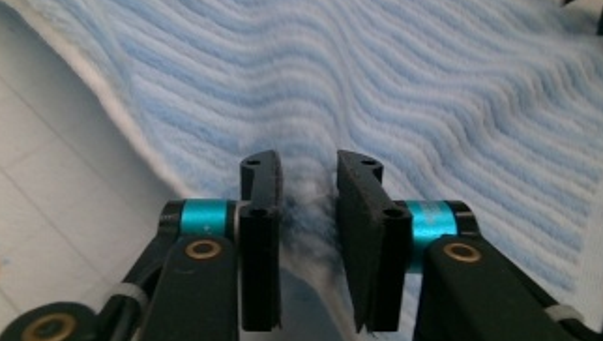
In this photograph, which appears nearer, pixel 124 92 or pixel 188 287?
pixel 188 287

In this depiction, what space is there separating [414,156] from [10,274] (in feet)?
0.448

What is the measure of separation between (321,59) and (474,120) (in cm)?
7.3

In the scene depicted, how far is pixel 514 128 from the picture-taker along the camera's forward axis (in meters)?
0.191

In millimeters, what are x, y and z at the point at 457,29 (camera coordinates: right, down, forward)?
(81, -74, 218)

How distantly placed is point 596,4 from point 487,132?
164 millimetres

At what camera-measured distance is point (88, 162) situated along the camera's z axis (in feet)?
0.415

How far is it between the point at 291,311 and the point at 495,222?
0.290 feet

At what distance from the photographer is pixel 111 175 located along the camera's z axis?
126 mm

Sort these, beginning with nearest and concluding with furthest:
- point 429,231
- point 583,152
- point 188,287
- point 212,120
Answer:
1. point 188,287
2. point 429,231
3. point 212,120
4. point 583,152

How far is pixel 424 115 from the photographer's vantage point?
17.4 centimetres

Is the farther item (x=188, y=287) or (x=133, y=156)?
(x=133, y=156)

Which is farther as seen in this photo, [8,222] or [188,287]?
[8,222]

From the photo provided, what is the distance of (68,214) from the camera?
0.116m

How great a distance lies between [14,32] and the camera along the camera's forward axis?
0.478ft

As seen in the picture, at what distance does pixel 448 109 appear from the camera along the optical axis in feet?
0.587

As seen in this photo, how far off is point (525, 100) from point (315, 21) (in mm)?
107

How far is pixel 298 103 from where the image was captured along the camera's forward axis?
13.9cm

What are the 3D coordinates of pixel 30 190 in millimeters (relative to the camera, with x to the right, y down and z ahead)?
(-82, 6, 117)

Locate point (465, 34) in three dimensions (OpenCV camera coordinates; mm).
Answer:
(85, -71, 218)

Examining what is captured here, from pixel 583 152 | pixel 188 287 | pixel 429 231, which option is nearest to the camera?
pixel 188 287

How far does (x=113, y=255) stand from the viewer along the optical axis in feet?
0.373

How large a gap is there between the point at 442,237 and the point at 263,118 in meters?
0.079
